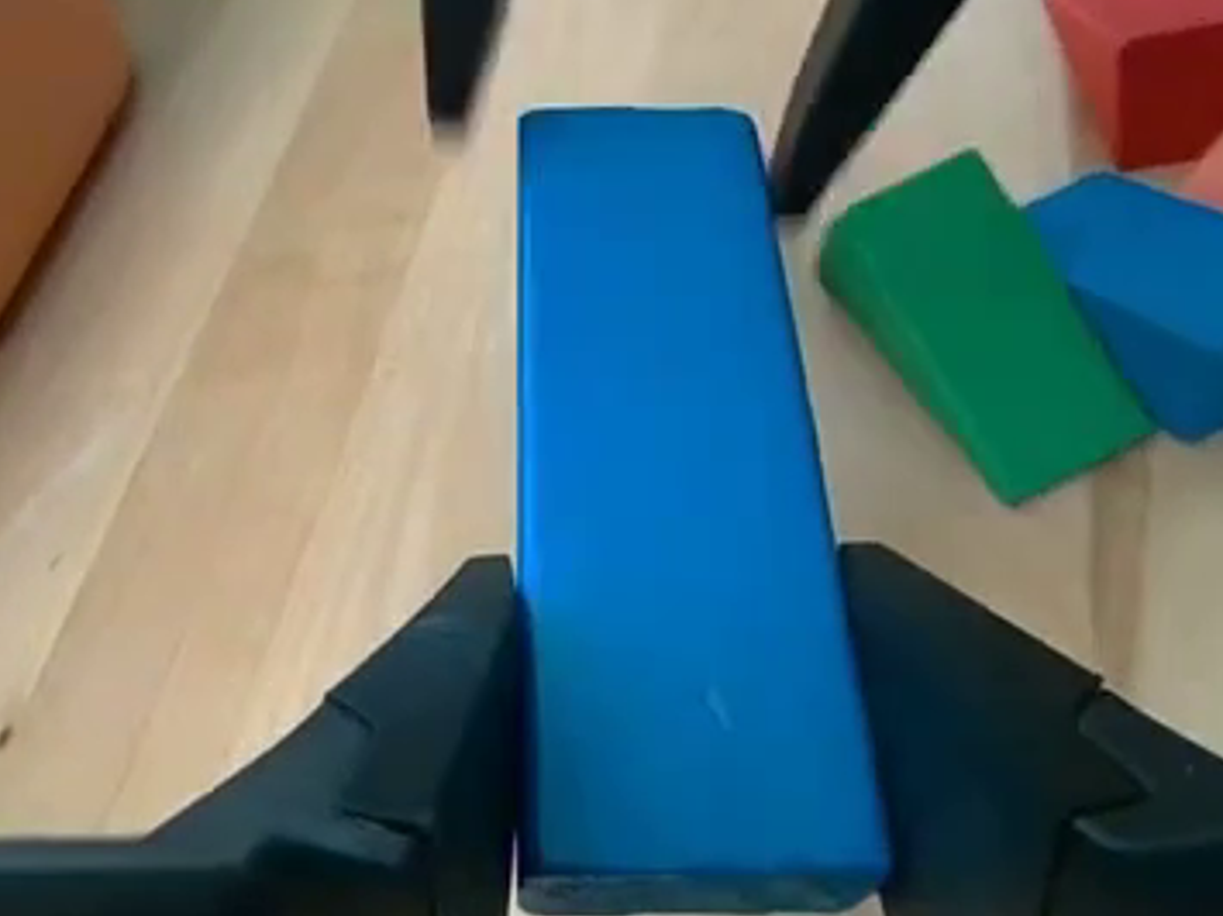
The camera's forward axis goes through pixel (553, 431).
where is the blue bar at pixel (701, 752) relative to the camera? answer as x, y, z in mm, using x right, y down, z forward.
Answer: (12, 26, 89)
